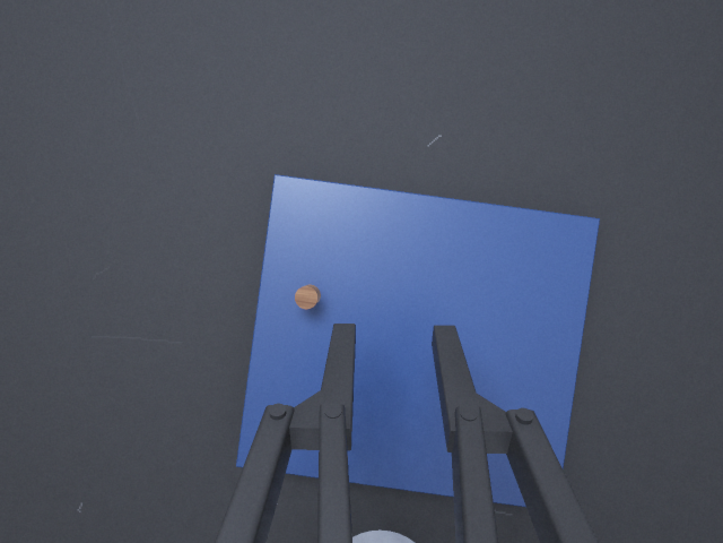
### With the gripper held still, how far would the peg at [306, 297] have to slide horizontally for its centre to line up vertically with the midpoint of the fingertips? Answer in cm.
3.6 centimetres

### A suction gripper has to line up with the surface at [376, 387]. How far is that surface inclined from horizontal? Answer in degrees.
0°

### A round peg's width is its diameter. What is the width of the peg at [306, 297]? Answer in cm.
1.0 centimetres

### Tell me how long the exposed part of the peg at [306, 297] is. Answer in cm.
1.4 centimetres

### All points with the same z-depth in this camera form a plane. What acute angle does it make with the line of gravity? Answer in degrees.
89°

